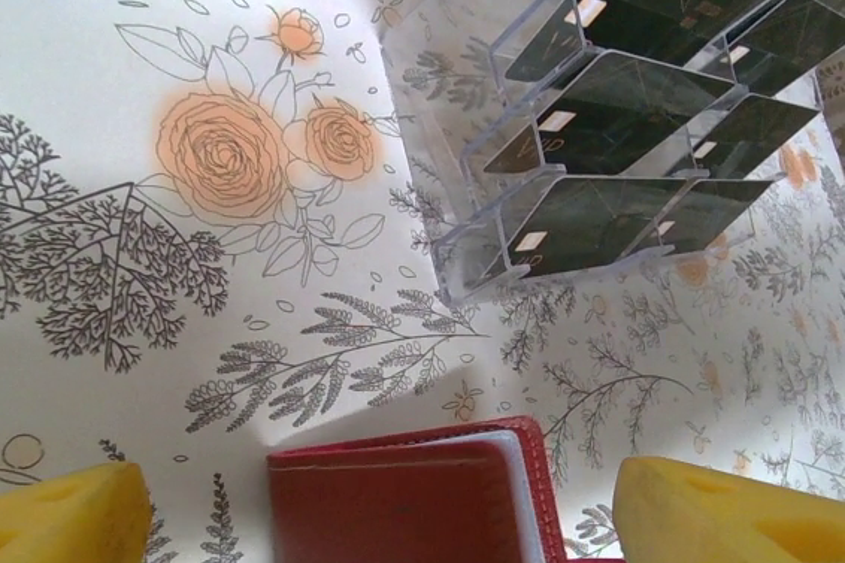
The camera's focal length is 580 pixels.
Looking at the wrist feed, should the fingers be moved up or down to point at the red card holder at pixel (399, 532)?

In the picture, down.

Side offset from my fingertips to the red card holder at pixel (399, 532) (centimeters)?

0.3 cm right.

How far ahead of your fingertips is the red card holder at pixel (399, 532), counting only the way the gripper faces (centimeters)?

That'd be 0.8 cm.

